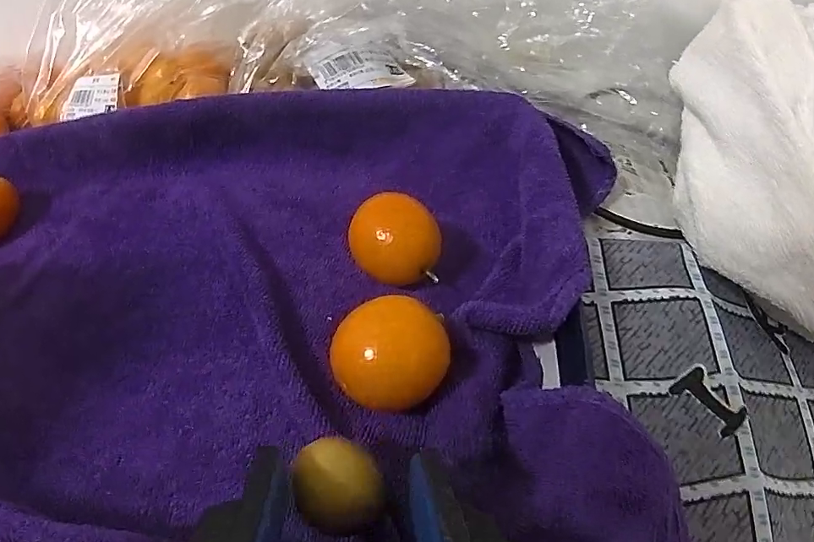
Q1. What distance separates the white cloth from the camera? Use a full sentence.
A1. From the lens, the white cloth is about 0.134 m away.

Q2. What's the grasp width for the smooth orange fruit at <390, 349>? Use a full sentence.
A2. The estimated width of the smooth orange fruit at <390, 349> is 0.032 m.

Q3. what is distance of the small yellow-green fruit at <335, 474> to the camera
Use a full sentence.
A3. The range from the camera to the small yellow-green fruit at <335, 474> is 0.113 m.

